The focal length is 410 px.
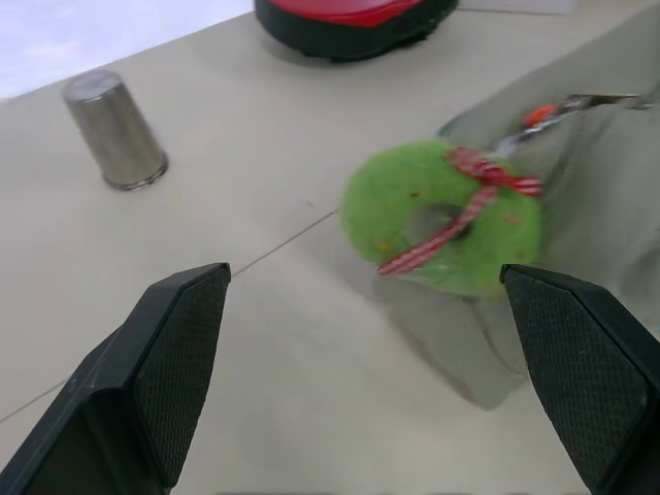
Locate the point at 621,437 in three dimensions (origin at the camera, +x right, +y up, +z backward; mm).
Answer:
(44, -29, -61)

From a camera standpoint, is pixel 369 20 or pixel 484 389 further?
pixel 369 20

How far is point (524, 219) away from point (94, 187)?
1.186ft

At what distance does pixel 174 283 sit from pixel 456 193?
103mm

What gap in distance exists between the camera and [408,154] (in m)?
0.146

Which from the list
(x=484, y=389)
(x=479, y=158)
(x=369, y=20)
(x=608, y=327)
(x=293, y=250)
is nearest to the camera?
(x=608, y=327)

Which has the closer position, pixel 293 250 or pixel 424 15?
pixel 293 250

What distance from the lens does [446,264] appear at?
0.519 feet

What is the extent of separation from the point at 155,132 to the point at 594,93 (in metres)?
0.380

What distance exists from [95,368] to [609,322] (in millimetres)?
83

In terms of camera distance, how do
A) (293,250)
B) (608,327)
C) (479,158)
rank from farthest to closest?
(293,250), (479,158), (608,327)

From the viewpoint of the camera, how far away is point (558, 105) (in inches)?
6.10

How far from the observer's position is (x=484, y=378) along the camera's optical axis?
8.59 inches

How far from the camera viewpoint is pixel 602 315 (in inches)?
2.74

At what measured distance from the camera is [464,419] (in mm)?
218

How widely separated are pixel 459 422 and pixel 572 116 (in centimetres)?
16.0

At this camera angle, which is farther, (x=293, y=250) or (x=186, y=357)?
(x=293, y=250)

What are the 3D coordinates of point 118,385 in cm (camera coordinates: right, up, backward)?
(-3.0, -1.9, -5.7)

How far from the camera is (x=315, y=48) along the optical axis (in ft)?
1.446

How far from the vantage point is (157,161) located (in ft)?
1.189

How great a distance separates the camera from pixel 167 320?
68 millimetres

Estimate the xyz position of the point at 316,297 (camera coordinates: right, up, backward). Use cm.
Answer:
(-1.0, -3.3, -27.9)

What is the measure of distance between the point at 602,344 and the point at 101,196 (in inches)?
15.20
